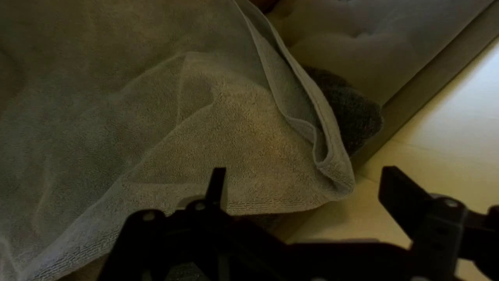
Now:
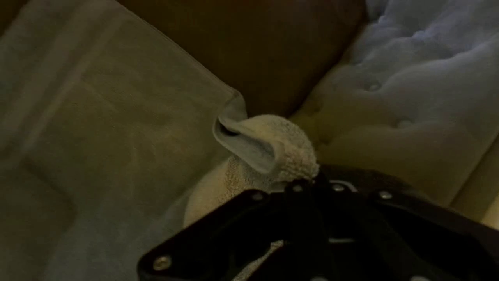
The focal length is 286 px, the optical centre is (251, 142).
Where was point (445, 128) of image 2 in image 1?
[396, 42]
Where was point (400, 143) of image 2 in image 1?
[354, 51]
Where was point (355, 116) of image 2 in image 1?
[321, 23]
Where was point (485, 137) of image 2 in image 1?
[426, 57]
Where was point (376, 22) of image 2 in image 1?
out of view
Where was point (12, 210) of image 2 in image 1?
out of view
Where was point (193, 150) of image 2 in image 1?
[155, 31]
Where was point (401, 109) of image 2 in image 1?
[363, 20]
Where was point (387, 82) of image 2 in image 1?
out of view
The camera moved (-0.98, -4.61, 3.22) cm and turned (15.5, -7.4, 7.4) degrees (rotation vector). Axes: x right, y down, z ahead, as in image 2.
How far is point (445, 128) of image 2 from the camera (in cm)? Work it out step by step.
Match in image 1: (396, 42)
Lens distortion: small
Corrected for the turn = (396, 42) rotated by (-15.5, 7.4, -7.4) degrees = (425, 99)
Disparity in y = 99 - 128 = -29 px
Pixels from centre = 99 - 142 = -43 px
Depth = (focal length * move down - pixels from centre * move ahead) / disparity = (286 * (-4.61) - (-43) * 3.22) / (-29) = (-1318.46 - (-138.46)) / (-29) = -1180 / (-29) = 40.7 cm
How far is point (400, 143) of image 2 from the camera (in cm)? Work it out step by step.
Match in image 1: (354, 51)
Lens distortion: small
Corrected for the turn = (354, 51) rotated by (-15.5, 7.4, -7.4) degrees = (383, 114)
Disparity in y = 114 - 143 = -29 px
Pixels from centre = 114 - 142 = -28 px
Depth = (focal length * move down - pixels from centre * move ahead) / disparity = (286 * (-4.61) - (-28) * 3.22) / (-29) = (-1318.46 - (-90.16)) / (-29) = -1228.3 / (-29) = 42.4 cm
